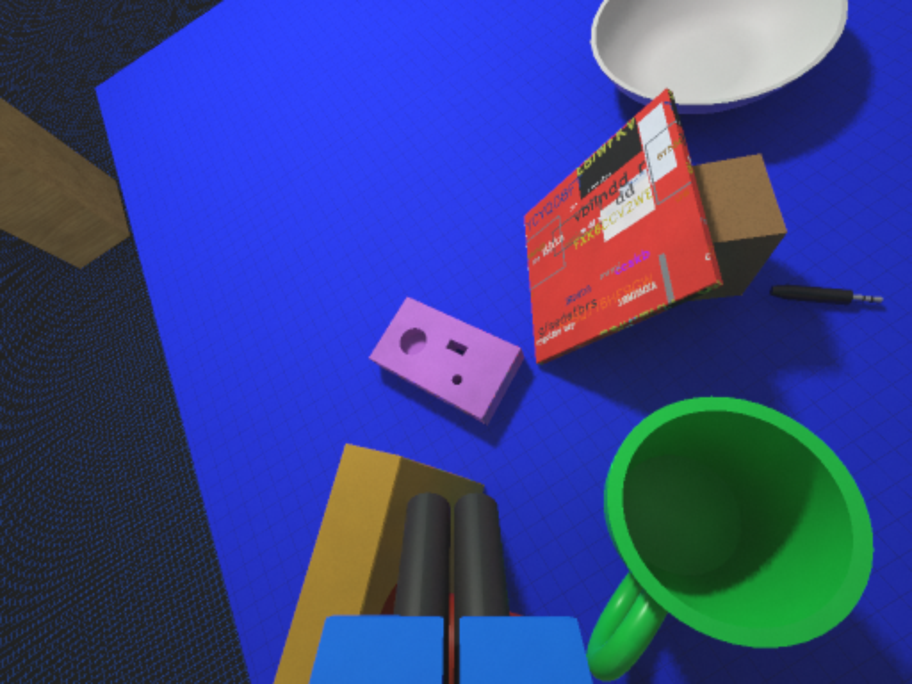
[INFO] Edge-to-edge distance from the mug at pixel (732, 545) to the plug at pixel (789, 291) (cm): 9.8 centimetres
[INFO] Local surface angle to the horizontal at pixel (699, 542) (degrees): 0°
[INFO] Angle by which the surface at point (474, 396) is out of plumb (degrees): 90°
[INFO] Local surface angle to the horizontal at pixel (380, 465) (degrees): 0°
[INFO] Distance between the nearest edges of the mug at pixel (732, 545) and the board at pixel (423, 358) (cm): 7.3 centimetres
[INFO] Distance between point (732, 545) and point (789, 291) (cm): 13.9 centimetres
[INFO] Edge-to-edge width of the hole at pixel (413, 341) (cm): 1.8 centimetres
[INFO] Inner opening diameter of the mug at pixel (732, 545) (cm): 6.6 centimetres
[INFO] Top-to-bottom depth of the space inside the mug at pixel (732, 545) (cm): 8.8 centimetres
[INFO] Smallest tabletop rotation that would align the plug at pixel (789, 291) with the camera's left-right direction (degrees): 14°
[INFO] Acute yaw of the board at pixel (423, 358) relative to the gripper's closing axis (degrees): 31°
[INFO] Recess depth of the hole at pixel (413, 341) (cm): 0.9 centimetres
